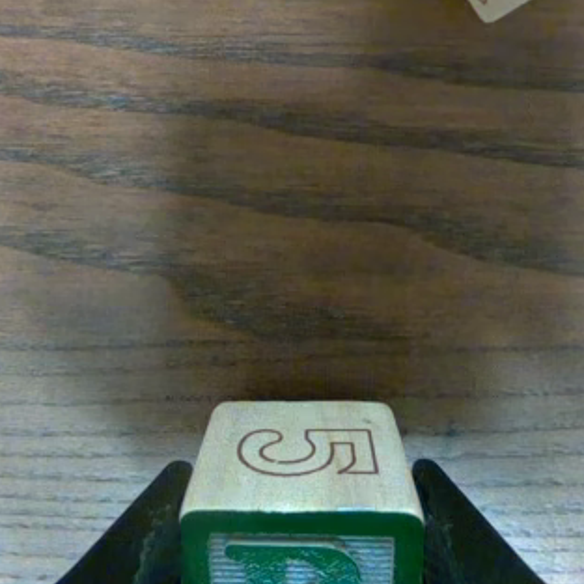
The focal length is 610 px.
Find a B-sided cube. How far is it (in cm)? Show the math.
Position in the image: (299, 506)
Edges: (181, 510), (420, 510)
Apparent size = 420 - 181 = 239 px
Actual size ≈ 2.9 cm
Distance = focal length * actual size / apparent size = 610 * 2.9 / 239 = 7.4 cm
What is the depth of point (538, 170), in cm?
10.0
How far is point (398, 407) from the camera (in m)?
0.11
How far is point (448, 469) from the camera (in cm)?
10.8
